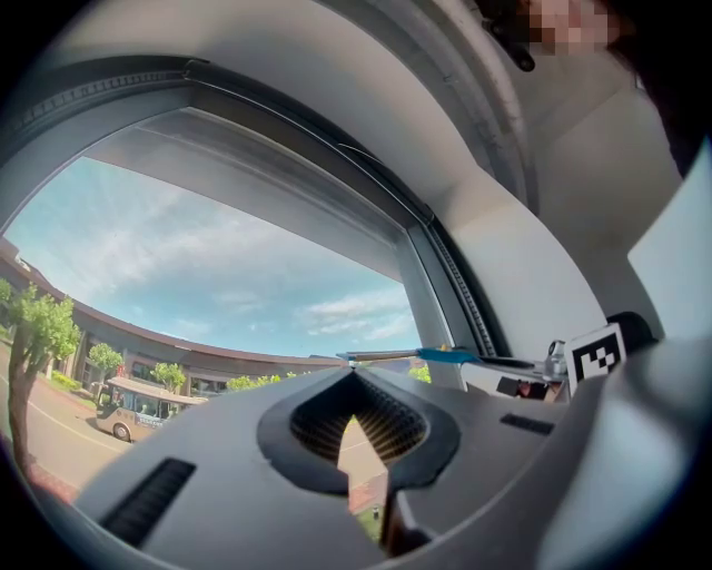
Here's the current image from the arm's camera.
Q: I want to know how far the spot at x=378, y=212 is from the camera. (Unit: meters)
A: Estimated at 0.538 meters.
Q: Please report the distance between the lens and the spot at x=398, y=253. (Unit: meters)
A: 0.601 meters or so.
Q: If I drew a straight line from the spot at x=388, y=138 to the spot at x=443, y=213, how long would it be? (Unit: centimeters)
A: Estimated: 32.4 centimeters.
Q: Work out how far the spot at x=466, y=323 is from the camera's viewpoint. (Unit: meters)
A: Around 0.360 meters.
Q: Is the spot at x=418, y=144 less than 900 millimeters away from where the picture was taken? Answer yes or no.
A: yes
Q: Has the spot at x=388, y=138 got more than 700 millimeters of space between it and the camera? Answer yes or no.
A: no
